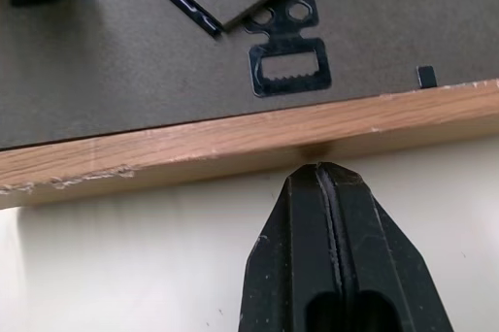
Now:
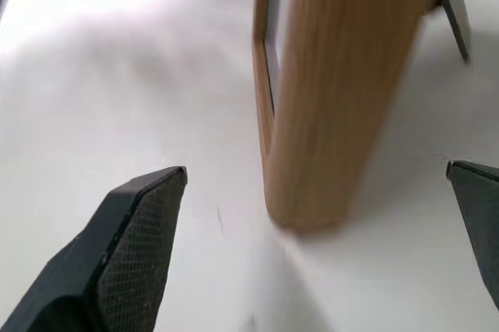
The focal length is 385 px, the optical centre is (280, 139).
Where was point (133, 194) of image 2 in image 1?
on the gripper
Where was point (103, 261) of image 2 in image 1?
on the gripper
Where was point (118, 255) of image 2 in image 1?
on the gripper
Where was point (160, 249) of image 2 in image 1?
on the gripper
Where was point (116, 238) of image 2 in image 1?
on the gripper
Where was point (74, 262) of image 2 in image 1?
on the gripper
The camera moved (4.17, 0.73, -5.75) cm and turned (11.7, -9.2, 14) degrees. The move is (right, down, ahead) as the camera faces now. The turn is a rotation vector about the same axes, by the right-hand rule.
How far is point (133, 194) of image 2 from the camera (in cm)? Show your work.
In image 1: it moves with the camera, so can't triangulate
Depth by eye ≈ 7.6 cm
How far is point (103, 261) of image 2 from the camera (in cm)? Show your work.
In image 1: it moves with the camera, so can't triangulate
Depth by eye ≈ 6.0 cm
